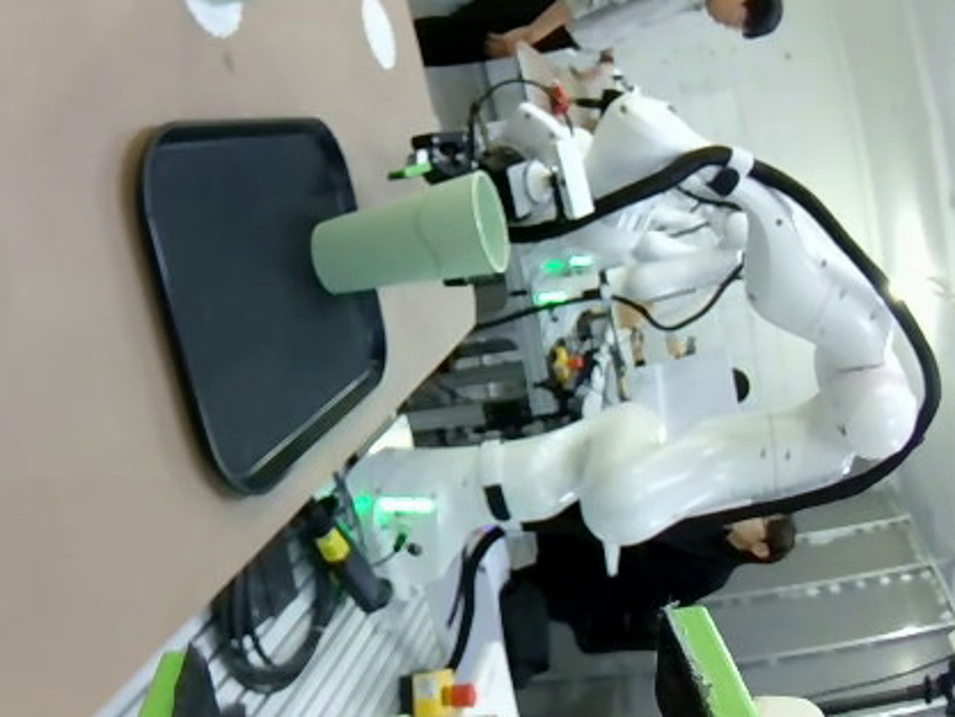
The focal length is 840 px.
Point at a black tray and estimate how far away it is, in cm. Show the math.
Pixel: (280, 356)
Endpoints: (226, 121), (303, 451)
Size in pixels = √((303 − 226)² + (451 − 121)²) = 339 px
True size ≈ 26.2 cm
Distance = focal length × true size ÷ size in pixels = 840 × 26.2 ÷ 339 = 64.9 cm
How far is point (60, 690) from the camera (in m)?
0.377
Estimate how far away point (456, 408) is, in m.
2.652
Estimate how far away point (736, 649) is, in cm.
368.2
